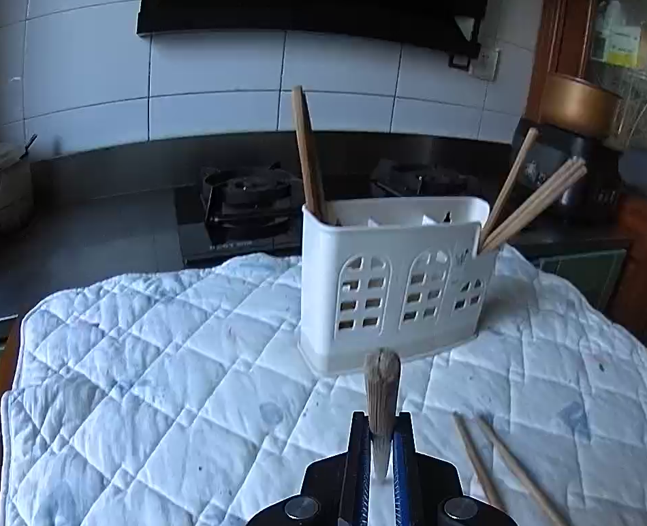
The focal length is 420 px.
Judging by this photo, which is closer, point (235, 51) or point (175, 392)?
point (175, 392)

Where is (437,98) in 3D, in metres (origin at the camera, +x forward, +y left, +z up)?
(1.167, -0.324, 0.504)

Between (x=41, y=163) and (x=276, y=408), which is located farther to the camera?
(x=41, y=163)

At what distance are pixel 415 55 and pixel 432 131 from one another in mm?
246

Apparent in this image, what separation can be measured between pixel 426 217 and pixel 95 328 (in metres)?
0.376

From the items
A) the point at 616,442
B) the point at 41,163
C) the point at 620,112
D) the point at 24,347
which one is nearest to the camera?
the point at 616,442

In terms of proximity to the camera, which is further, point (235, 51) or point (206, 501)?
point (235, 51)

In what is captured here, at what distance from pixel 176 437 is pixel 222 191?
0.558 meters

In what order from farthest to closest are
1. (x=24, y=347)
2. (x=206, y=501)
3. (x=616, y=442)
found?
1. (x=24, y=347)
2. (x=616, y=442)
3. (x=206, y=501)

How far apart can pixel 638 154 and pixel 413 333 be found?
263 mm

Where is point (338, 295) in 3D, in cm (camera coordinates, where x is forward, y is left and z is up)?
(34.1, -1.2, -2.6)

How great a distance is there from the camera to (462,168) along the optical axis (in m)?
1.275

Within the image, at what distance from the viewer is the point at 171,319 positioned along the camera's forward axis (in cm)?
44.2

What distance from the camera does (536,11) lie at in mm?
1118

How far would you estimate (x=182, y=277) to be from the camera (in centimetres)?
52.9

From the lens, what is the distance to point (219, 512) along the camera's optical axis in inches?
9.44

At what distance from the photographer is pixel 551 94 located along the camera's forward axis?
0.932 meters

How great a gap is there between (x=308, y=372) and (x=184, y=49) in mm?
860

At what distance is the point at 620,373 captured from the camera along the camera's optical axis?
1.243ft

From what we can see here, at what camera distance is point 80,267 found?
0.598m

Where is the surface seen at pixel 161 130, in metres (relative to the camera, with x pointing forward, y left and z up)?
(0.948, 0.402, 0.331)

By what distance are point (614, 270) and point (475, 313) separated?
0.840 metres

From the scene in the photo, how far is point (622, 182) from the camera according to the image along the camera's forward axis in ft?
2.978
